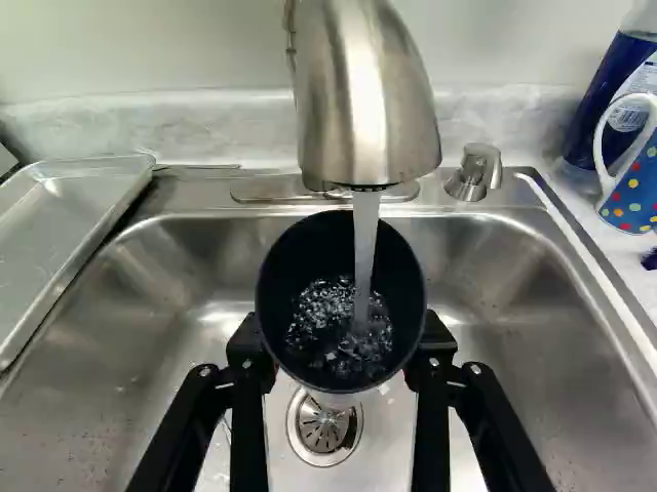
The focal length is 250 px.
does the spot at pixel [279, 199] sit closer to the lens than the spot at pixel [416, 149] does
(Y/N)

N

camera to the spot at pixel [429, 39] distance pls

about 295 millimetres

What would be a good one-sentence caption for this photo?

A robot gripper fills a dark cup with running water over a stainless steel sink.

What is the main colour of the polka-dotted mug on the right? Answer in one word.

Blue

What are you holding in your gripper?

A dark cup

